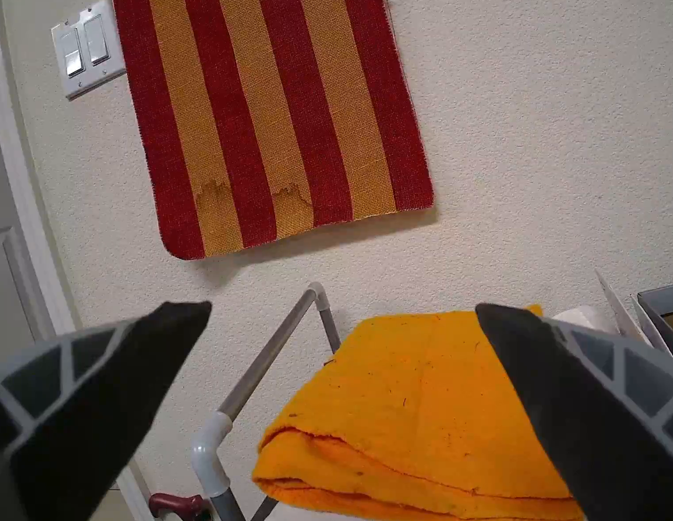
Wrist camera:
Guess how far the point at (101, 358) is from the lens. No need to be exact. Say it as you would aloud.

Eight centimetres.

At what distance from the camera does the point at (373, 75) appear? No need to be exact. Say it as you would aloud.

Forty-six centimetres.

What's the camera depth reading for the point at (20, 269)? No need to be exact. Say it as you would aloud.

One hundred twenty-one centimetres.

